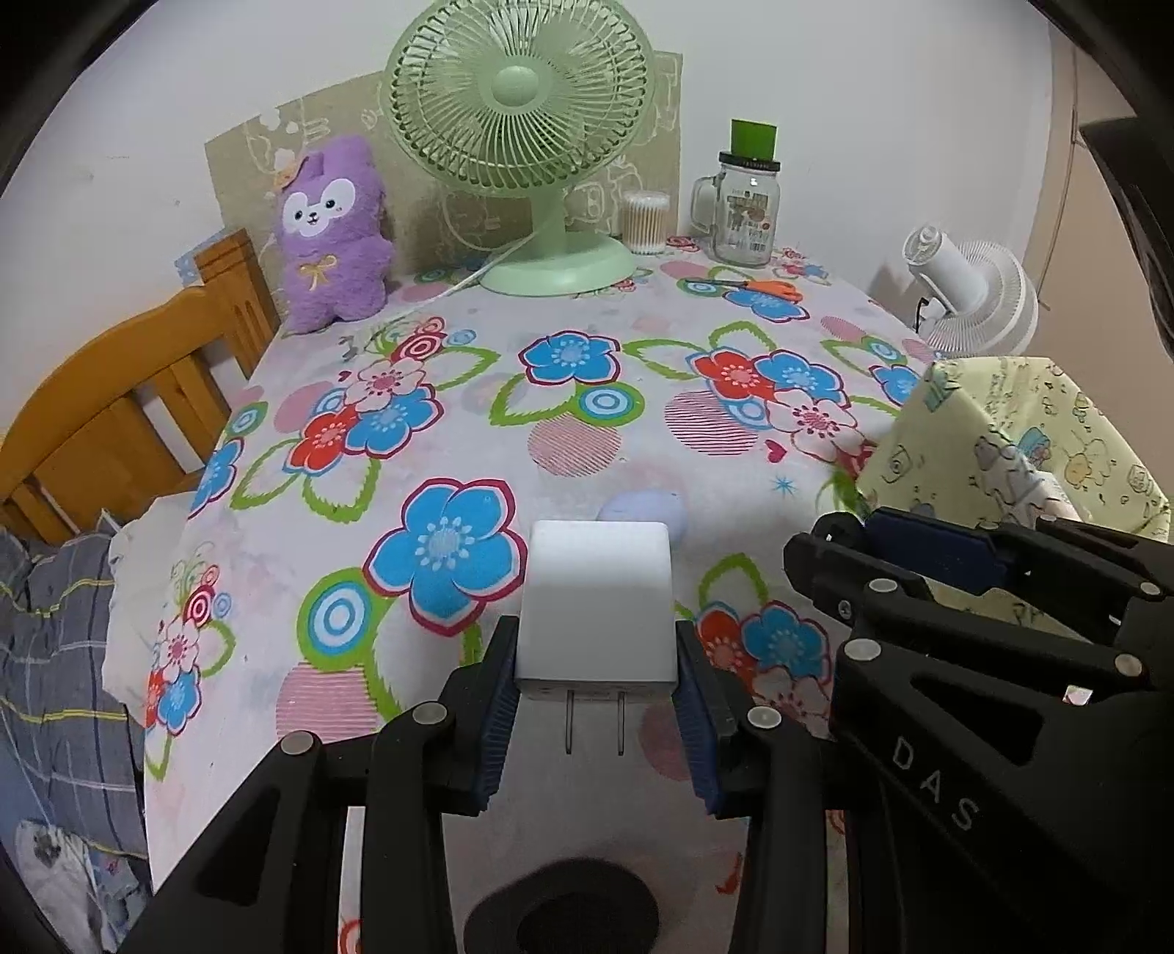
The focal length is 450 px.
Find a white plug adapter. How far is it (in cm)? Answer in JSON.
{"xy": [596, 588], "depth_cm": 11.2}
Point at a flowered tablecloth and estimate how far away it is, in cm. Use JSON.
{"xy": [588, 412], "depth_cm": 27.9}
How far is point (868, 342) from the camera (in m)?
0.350
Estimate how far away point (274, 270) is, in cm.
40.0
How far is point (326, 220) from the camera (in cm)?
32.7
